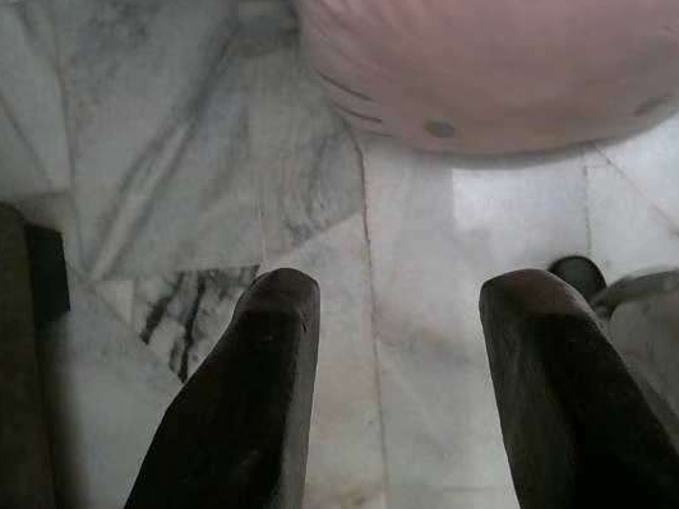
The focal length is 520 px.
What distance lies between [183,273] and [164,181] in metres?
0.126

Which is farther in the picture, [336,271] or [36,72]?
[36,72]

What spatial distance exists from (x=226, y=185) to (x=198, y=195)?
43mm

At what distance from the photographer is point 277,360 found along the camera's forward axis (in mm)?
67

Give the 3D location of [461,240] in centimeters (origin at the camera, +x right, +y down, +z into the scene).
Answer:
(14.3, -1.7, 60.0)

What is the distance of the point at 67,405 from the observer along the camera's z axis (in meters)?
0.787

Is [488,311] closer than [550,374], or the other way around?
[550,374]

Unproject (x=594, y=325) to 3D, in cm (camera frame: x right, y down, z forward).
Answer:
(3.7, 1.0, 7.3)

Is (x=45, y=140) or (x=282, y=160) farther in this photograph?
(x=45, y=140)

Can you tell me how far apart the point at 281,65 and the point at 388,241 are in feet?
0.840

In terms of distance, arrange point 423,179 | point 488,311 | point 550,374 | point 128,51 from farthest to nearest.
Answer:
point 128,51, point 423,179, point 488,311, point 550,374

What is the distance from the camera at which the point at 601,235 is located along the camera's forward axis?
21.95 inches

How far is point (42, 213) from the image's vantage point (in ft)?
2.527

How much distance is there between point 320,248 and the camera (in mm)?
650

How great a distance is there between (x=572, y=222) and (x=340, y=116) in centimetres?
29.7

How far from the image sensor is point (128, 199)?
0.726m

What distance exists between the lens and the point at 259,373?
0.215 feet

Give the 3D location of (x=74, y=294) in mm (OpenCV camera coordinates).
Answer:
(-381, 57, 764)

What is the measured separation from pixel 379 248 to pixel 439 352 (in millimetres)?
146

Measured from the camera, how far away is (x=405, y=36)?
35.6cm

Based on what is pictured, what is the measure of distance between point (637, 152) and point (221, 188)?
1.628ft

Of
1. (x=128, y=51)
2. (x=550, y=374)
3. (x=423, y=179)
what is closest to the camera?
(x=550, y=374)

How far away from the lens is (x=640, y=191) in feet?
1.794
